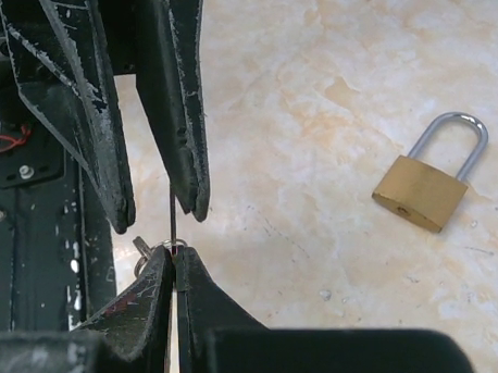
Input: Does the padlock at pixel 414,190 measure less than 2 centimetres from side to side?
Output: no
